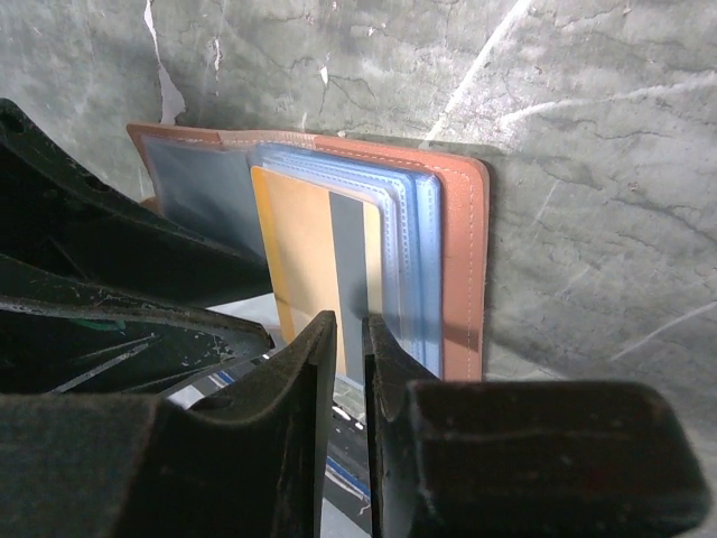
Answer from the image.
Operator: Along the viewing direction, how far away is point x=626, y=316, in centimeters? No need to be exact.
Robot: 11 centimeters.
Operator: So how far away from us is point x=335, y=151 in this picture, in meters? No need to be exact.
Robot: I'd say 0.14 meters.
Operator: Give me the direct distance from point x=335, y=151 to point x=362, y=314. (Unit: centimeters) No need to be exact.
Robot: Around 6 centimeters, point to point.
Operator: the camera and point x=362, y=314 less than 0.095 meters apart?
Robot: No.
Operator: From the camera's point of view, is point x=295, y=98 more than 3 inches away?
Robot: Yes.
